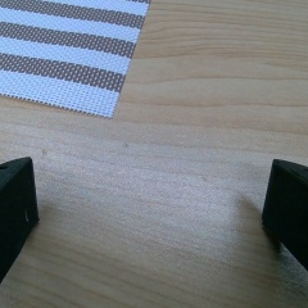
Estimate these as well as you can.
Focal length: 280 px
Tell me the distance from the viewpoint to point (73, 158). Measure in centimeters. I'd estimate 11.1 cm.
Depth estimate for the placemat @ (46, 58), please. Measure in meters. Roughly 0.135 m.
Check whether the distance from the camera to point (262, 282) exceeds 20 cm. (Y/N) N
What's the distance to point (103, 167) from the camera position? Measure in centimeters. It's about 11.0 cm away.
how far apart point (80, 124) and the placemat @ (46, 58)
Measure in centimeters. Straight line: 4.4 cm.
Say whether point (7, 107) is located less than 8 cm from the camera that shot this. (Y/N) N
